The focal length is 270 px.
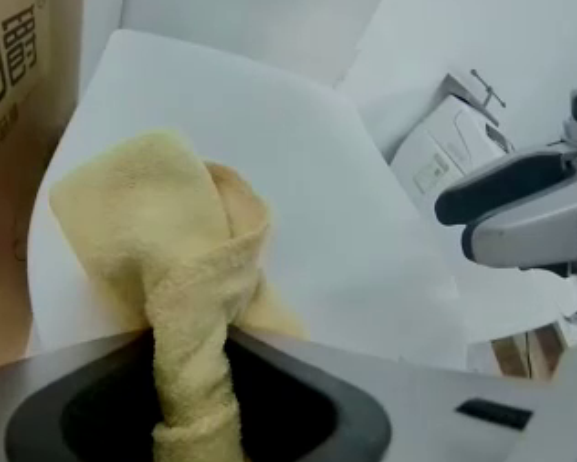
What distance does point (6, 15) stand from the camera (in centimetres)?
11.6

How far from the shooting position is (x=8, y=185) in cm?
20.1

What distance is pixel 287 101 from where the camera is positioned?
1.049 feet

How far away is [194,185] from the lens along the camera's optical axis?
96mm

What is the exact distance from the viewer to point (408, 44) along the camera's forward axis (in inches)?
26.10

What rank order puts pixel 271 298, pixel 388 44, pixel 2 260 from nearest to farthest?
pixel 271 298, pixel 2 260, pixel 388 44

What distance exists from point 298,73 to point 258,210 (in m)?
0.380

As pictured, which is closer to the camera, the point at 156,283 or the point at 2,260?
the point at 156,283

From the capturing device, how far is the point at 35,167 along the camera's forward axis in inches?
10.63

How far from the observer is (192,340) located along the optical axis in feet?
0.265

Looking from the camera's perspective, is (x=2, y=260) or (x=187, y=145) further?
(x=2, y=260)

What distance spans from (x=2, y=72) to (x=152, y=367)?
1.000 ft

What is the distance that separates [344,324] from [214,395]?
13.7 centimetres

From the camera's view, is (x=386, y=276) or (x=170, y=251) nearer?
(x=170, y=251)

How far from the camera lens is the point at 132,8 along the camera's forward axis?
9.56 inches

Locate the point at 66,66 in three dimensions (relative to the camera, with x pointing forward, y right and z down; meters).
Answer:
(0.302, -0.347, -0.273)

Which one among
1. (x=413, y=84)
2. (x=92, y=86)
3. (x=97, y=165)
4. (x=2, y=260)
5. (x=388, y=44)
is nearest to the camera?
(x=97, y=165)

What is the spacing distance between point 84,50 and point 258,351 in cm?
66.5

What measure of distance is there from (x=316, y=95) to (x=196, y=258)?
1.152ft

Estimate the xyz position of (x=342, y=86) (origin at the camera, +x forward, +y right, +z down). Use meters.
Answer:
(0.706, 0.161, -0.376)

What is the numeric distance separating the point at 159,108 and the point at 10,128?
0.185m

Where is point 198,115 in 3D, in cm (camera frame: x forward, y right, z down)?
(22.5, -7.7, -10.4)

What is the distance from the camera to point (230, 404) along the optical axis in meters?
0.084
